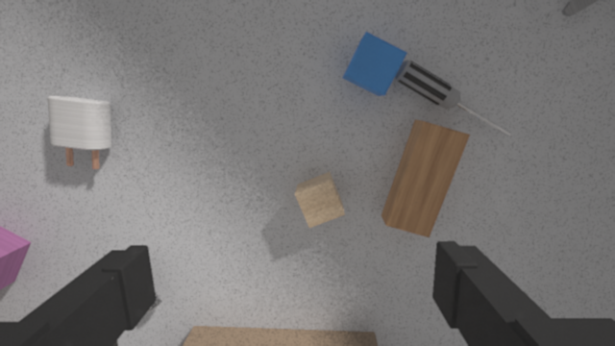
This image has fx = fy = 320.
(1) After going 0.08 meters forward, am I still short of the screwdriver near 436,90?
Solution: Yes.
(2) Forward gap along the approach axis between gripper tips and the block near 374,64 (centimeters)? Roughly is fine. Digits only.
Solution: 10
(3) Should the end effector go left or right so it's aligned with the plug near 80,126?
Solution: left
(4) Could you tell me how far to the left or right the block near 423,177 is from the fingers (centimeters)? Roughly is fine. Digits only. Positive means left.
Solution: -8
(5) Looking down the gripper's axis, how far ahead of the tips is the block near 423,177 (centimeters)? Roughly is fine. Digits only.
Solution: 10
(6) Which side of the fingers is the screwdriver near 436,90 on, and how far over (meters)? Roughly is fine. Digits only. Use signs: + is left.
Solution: -0.09
